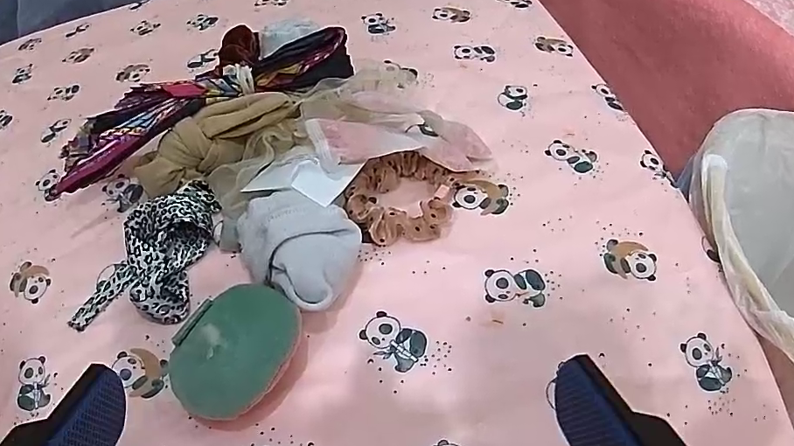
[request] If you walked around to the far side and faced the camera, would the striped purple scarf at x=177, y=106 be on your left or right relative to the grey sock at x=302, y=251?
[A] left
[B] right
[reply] [B]
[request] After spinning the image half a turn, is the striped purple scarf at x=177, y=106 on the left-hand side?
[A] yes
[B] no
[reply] [B]
